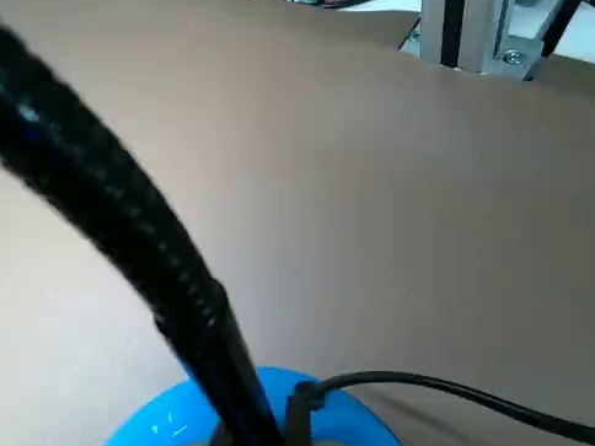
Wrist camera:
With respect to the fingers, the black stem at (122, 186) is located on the left.
